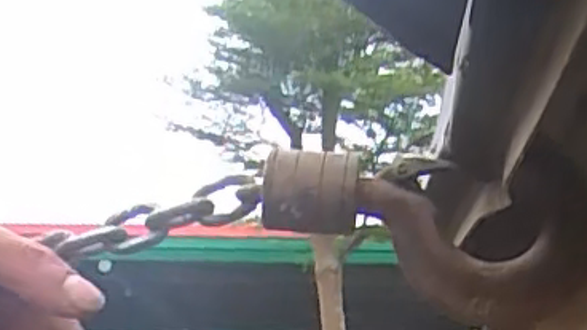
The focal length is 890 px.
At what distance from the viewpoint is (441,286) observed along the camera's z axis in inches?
12.72

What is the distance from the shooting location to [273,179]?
33.4cm

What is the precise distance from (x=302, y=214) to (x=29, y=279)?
0.335 feet

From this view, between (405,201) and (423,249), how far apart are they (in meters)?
0.019

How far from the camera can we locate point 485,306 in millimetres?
317

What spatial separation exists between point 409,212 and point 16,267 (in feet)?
0.474

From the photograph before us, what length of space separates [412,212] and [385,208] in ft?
0.034

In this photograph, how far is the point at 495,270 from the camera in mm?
320

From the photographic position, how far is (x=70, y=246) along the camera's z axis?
0.340 m

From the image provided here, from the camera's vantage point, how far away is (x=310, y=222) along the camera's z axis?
332 millimetres

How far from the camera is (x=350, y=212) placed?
1.083 ft

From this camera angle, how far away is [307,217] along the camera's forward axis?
1.079 ft

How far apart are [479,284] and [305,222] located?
67mm

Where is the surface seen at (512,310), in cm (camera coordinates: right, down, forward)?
(7.9, 5.2, 32.1)

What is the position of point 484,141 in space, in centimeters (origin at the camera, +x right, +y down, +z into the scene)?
(6.5, -0.8, 30.2)

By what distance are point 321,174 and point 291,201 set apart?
0.59 inches

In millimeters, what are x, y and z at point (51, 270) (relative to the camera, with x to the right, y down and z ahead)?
(-88, 38, 324)

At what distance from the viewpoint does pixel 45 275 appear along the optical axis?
0.323 m
